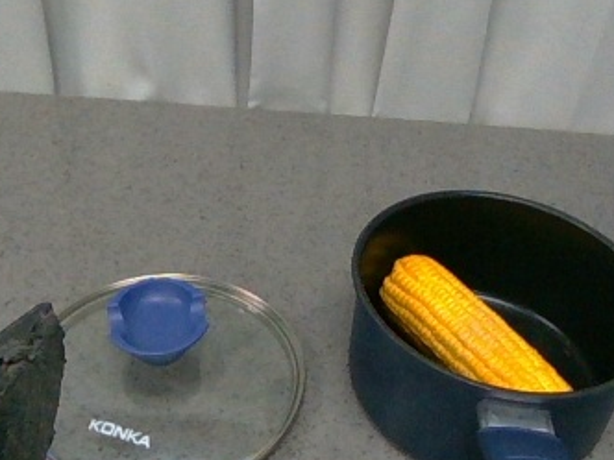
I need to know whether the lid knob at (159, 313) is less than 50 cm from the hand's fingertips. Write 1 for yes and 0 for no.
1
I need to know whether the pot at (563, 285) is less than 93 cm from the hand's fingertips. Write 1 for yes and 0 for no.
1
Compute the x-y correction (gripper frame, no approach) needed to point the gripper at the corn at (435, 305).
right 7.1 cm; down 20.4 cm
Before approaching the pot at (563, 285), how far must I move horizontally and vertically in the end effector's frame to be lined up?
right 16.1 cm; down 21.8 cm
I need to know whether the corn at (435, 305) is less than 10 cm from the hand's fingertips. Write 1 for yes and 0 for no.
0
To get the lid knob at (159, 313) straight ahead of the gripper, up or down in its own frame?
down
